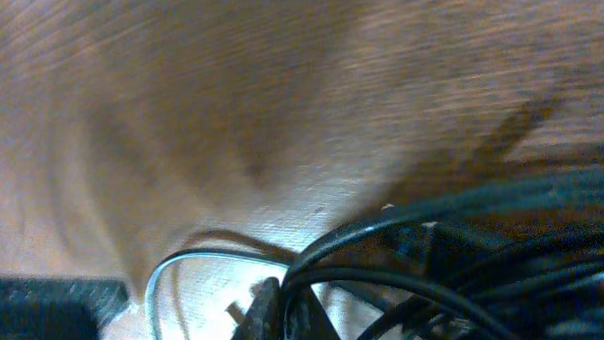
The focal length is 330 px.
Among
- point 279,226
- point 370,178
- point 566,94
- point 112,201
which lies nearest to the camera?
point 566,94

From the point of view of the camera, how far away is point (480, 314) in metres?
0.07

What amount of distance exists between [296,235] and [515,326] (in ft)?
0.19

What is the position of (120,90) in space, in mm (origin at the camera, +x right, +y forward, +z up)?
(-79, 140, 34)

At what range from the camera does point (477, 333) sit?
0.07 m

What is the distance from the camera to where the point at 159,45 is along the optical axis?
11.9 cm

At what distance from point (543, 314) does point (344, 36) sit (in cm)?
7.3

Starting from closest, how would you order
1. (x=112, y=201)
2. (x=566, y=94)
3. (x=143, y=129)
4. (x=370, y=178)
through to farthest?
1. (x=566, y=94)
2. (x=370, y=178)
3. (x=143, y=129)
4. (x=112, y=201)

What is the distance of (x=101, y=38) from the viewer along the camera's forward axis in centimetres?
14.0

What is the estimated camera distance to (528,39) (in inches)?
2.44

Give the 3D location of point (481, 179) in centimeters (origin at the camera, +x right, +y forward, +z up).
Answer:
(3.8, 7.1, -0.2)

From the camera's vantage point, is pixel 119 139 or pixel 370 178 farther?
pixel 119 139

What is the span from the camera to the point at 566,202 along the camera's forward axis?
0.06 m

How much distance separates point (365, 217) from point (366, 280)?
0.054ft

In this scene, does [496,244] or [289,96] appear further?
[289,96]

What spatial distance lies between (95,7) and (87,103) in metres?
0.04

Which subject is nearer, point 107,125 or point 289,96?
point 289,96

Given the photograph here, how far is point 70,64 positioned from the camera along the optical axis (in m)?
0.16

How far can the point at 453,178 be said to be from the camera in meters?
0.07

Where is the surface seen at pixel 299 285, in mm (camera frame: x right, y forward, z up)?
(-1, 85, -30)

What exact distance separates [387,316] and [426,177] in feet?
0.12

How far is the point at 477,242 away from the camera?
7.1 centimetres

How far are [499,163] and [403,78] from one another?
0.089ft
